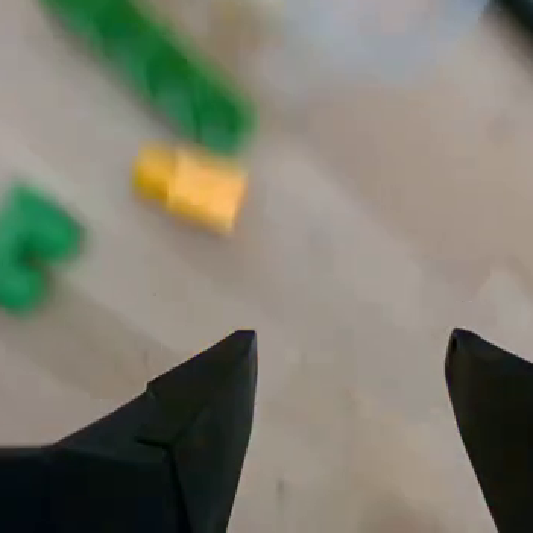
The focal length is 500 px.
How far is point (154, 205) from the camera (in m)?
0.283
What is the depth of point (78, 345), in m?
0.279
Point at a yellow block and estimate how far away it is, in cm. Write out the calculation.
Pixel: (190, 190)
Edge pixels: (134, 165), (242, 203)
Size in pixels = sqrt((242 - 134)^2 + (203 - 165)^2) = 114 px
Physical size: about 6.5 cm
Depth = focal length * physical size / size in pixels = 500 * 6.5 / 114 = 28.5 cm
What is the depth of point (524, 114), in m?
0.340
